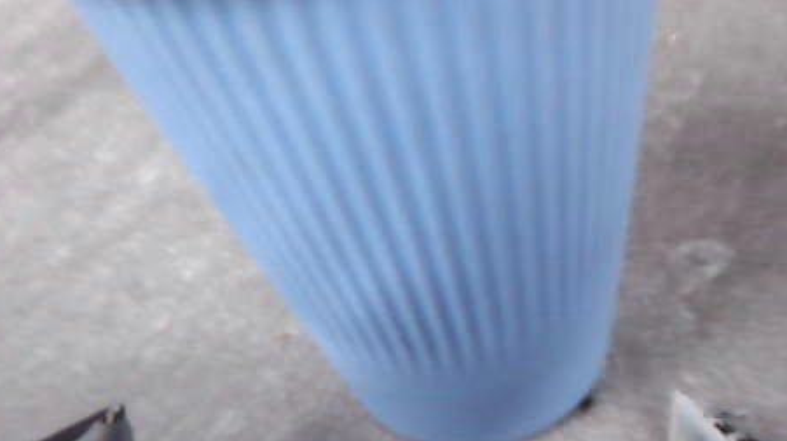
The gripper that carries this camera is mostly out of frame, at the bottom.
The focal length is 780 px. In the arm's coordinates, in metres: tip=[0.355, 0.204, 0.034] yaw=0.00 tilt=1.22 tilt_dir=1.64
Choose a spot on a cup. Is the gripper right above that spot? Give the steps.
Cup: pixel (381, 156)
Where the gripper would land: (409, 426)
Error right in the image ~ 0.007 m, after correcting for the viewing angle (in raw pixels, the point is left of the landing spot)
Error up in the image ~ -0.008 m, after correcting for the viewing angle (in raw pixels, the point is above the landing spot)
Image right, in the arm's axes = (cos(yaw), sin(yaw)) = (cos(0.00), sin(0.00)) = (1.000, 0.000)
Image up, in the arm's axes = (-sin(yaw), cos(yaw)) = (0.000, 1.000)
Move = error right * image right + error up * image up = 0.007 * (1.000, 0.000) + (-0.008) * (0.000, 1.000) = (0.007, -0.008) m
Target = tip + move = (0.355, 0.204) + (0.007, -0.008) = (0.362, 0.196) m
Distance to move = sqrt(0.007**2 + (-0.008)**2) = 0.011 m
Lined up (within 0.02 m)? 0.011 < 0.02, so yes
